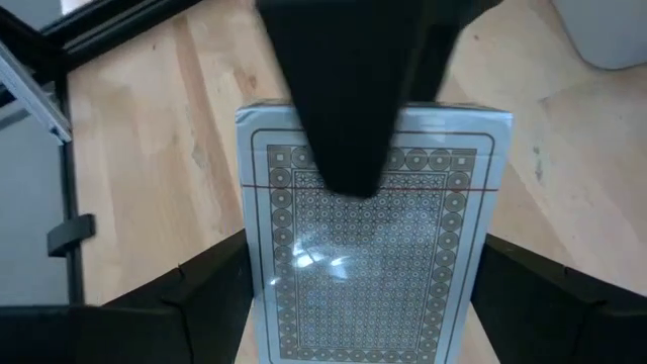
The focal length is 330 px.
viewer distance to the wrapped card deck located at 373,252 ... 8.7 centimeters
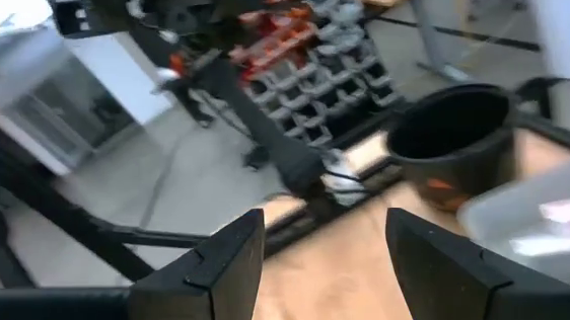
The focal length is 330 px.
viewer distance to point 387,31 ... 366.7 centimeters
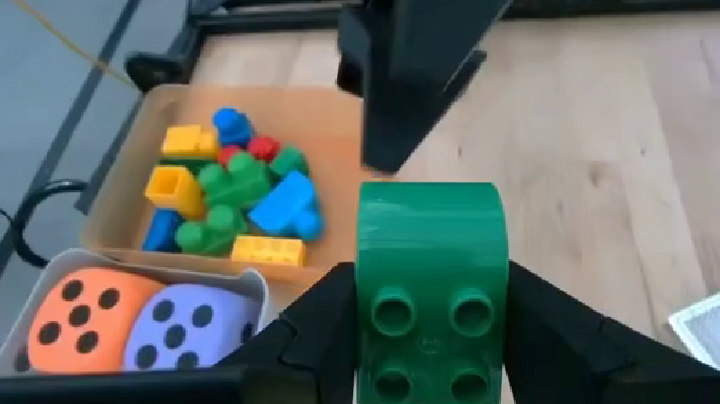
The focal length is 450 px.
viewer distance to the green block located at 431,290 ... 8.9 centimeters
